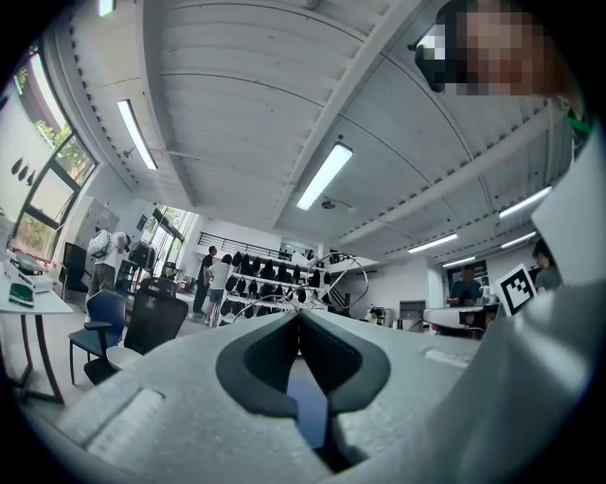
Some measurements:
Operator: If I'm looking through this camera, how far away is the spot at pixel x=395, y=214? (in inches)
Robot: 92.9in
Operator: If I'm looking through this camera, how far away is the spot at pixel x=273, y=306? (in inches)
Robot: 94.4in
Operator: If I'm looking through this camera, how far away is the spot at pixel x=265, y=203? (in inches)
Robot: 111.0in
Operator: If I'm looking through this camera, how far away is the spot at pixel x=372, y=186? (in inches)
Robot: 80.2in
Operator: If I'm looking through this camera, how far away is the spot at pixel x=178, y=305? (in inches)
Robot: 33.9in
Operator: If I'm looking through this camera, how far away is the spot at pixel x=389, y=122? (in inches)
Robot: 43.9in
